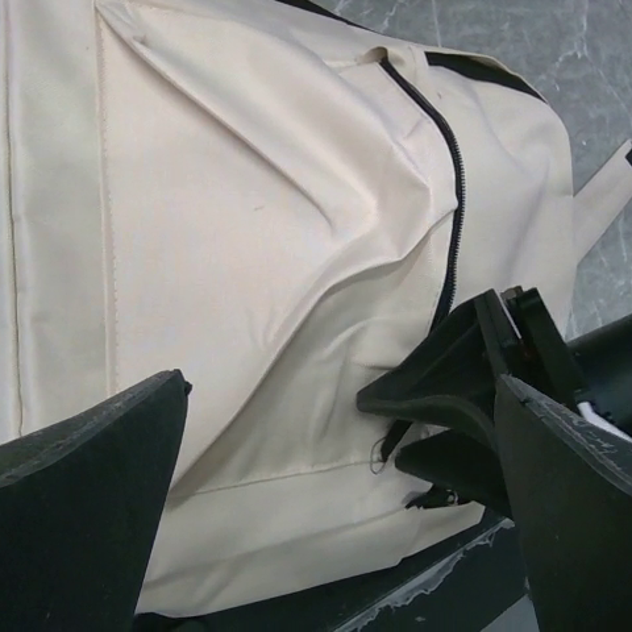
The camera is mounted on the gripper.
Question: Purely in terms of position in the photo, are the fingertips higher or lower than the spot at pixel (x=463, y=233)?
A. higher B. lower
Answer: B

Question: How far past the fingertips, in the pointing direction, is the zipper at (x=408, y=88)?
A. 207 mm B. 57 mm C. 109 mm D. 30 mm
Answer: A

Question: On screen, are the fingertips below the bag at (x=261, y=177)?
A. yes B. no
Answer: A

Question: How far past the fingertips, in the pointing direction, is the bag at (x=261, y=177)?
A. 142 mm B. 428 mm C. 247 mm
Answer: A

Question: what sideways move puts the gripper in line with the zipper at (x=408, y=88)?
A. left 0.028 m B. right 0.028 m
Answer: B

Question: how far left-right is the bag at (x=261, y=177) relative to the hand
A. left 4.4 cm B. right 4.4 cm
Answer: A

